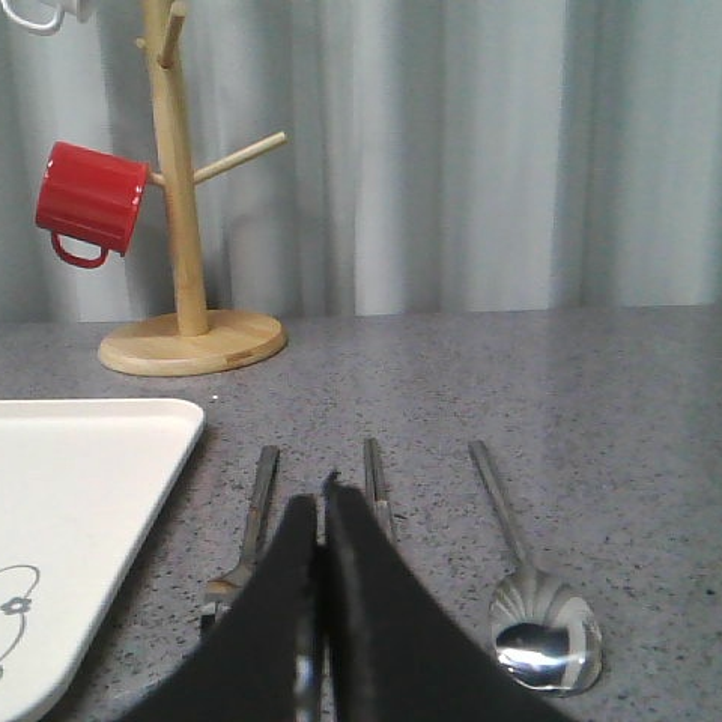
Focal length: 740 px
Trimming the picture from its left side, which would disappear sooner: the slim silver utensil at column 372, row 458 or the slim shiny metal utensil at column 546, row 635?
the slim silver utensil

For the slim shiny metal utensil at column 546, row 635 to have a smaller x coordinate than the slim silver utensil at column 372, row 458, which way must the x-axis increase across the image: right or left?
left

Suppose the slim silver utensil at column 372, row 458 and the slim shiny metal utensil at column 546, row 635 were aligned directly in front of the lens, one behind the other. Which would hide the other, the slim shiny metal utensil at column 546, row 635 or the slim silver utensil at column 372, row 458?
the slim shiny metal utensil

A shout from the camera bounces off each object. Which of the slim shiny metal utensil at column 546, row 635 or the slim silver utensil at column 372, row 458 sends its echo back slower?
the slim silver utensil

